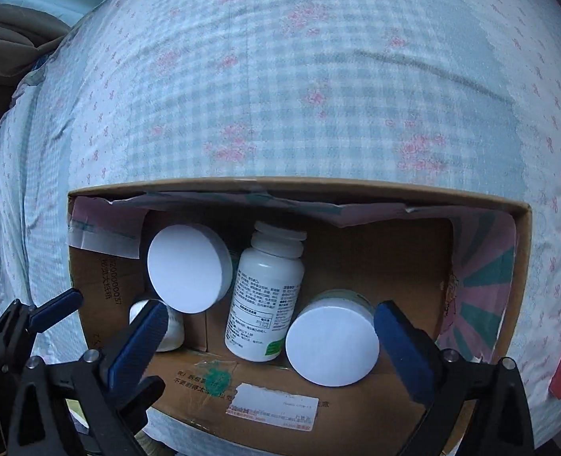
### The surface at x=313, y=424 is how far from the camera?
Close to 0.13 m.

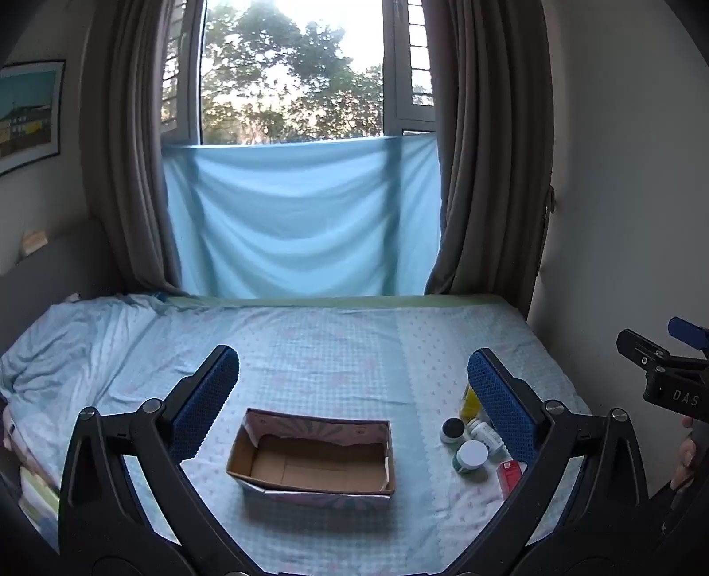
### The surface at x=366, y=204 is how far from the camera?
Close to 1.13 m.

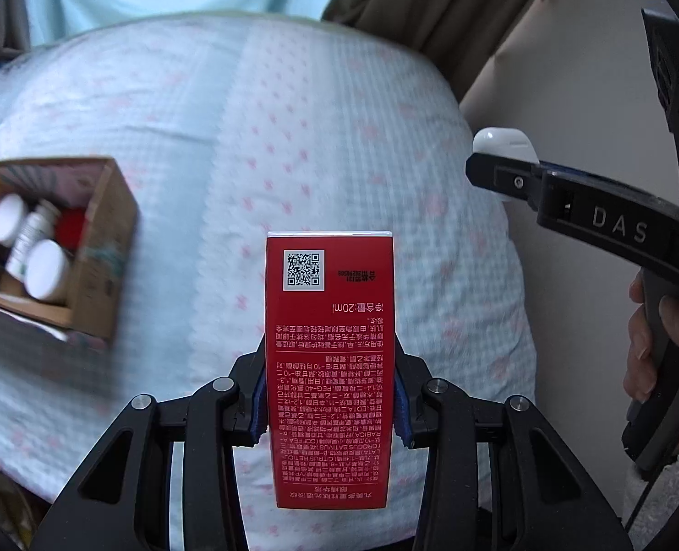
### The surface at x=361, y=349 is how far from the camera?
Close to 0.08 m.

